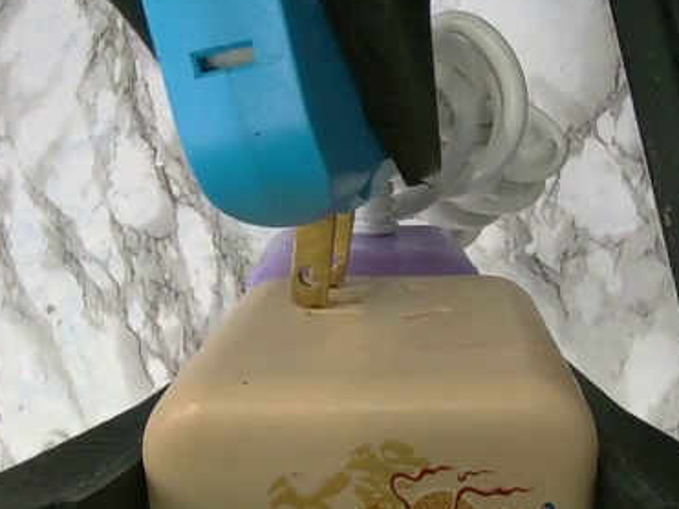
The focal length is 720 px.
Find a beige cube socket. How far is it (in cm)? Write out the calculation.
Position in the image: (370, 467)
Edges: (150, 491), (592, 491)
Apparent size = 592 − 150 = 442 px
Actual size ≈ 5.4 cm
Depth = focal length × actual size ÷ apparent size = 720 × 5.4 ÷ 442 = 8.8 cm
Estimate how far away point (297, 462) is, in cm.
8.5
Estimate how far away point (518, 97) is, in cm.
15.4
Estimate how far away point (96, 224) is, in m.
0.506
